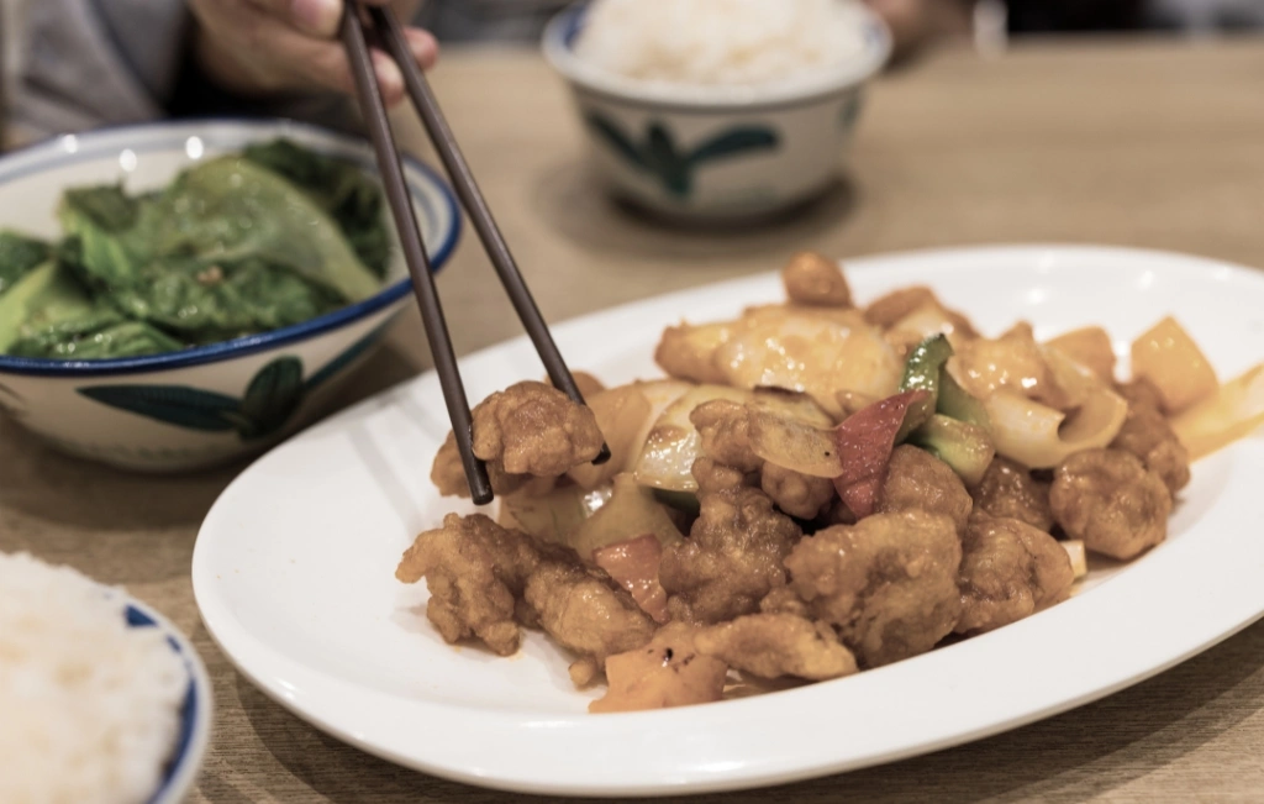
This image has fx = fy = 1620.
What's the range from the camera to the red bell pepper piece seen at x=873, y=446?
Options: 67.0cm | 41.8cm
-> 41.8cm
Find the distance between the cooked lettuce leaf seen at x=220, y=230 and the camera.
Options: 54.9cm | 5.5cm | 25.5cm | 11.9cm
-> 54.9cm
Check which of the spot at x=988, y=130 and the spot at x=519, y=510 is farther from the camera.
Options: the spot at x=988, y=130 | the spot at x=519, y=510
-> the spot at x=988, y=130
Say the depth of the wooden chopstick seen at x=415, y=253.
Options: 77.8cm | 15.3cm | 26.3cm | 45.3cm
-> 45.3cm
